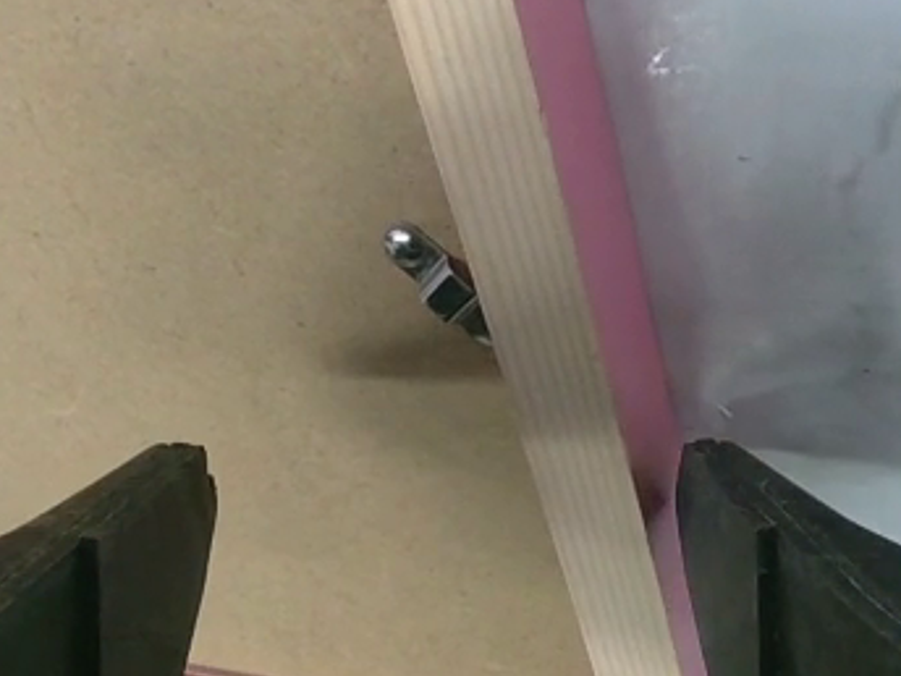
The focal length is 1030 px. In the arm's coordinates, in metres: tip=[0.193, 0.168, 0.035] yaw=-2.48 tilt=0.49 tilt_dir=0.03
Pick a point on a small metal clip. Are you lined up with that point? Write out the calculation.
Small metal clip: at (441, 273)
Where the gripper would land: (490, 399)
Error right in the image ≈ -0.006 m
Error up in the image ≈ 0.024 m
Image right, in the arm's axes = (cos(yaw), sin(yaw)) = (cos(-2.48), sin(-2.48)) = (-0.789, -0.614)
Image up, in the arm's axes = (-sin(yaw), cos(yaw)) = (0.614, -0.789)
Move = error right × image right + error up × image up = -0.006 × (-0.789, -0.614) + 0.024 × (0.614, -0.789) = (0.019, -0.015) m
New position = tip + move = (0.193, 0.168) + (0.019, -0.015) = (0.212, 0.153) m
Length of the move = √(0.019² + (-0.015)²) = 0.024 m
Lined up (within 0.02 m)? 0.024 ≥ 0.02, so no
